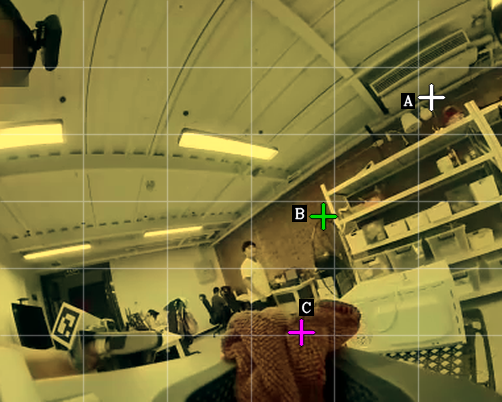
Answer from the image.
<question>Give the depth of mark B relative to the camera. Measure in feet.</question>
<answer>10.3 feet</answer>
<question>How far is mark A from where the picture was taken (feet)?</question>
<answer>6.0 feet</answer>
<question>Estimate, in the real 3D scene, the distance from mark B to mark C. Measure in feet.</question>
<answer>10.8 feet</answer>
